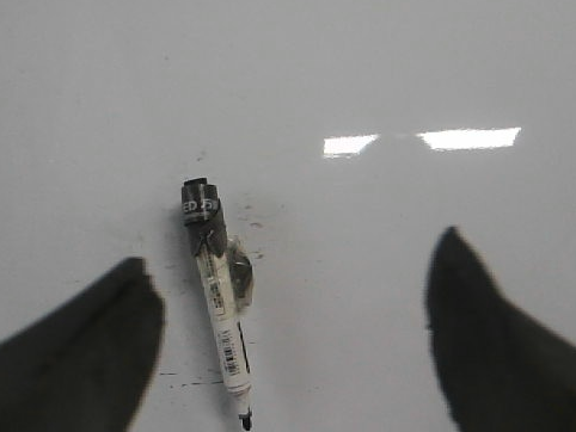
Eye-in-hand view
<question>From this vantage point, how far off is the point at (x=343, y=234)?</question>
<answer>34.4 centimeters</answer>
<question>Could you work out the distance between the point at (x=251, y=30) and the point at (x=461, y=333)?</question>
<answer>27.0 centimeters</answer>
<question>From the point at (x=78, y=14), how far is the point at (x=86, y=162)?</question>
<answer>8.6 centimeters</answer>
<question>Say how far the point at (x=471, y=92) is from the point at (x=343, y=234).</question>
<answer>11.2 centimeters</answer>
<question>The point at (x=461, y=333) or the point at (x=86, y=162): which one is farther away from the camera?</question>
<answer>The point at (x=86, y=162)</answer>
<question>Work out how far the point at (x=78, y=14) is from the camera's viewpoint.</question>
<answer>33.3 centimeters</answer>
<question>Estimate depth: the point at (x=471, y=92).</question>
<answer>33.8 centimeters</answer>
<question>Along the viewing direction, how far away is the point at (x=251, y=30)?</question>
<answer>33.4 centimeters</answer>
